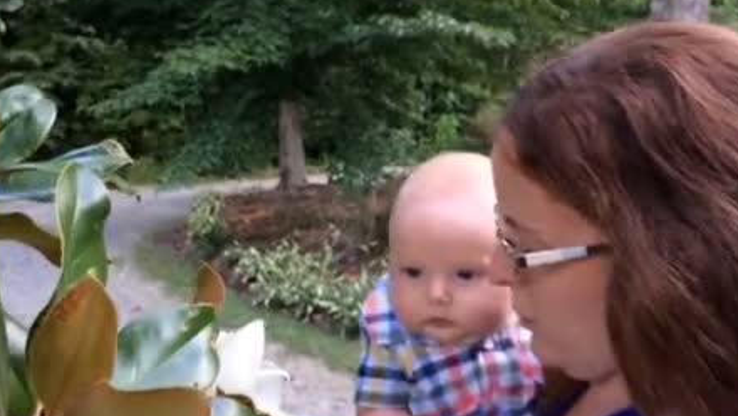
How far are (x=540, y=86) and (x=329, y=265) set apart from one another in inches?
336

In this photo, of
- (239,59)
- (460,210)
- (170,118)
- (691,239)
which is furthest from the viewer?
(170,118)

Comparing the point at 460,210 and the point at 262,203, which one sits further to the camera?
the point at 262,203

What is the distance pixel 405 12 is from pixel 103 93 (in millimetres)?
5261

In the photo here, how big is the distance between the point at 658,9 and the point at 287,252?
3387mm

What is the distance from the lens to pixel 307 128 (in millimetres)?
11438

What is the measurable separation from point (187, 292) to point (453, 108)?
3189 millimetres

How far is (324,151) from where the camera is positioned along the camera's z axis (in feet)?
38.6

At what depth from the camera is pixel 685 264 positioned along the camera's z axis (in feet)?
4.15

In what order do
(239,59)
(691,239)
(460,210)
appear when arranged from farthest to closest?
(239,59) → (460,210) → (691,239)

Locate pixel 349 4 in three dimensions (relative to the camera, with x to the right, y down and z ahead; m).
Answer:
(-0.15, -1.63, 10.70)

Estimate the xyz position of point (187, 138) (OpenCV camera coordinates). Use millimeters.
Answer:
(-1520, -582, 11134)

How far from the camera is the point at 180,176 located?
34.0ft

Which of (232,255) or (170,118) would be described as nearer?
(232,255)

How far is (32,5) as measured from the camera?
43.6 ft

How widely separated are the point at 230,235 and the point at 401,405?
9026mm

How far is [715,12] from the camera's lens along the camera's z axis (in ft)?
35.6

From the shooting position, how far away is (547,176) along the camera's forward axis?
134 centimetres

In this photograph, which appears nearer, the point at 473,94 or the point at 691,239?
the point at 691,239

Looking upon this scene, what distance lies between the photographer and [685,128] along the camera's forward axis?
128 centimetres

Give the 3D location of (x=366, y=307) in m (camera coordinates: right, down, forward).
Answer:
(0.00, 0.16, 2.11)

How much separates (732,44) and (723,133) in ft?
0.45

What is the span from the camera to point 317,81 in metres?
11.2
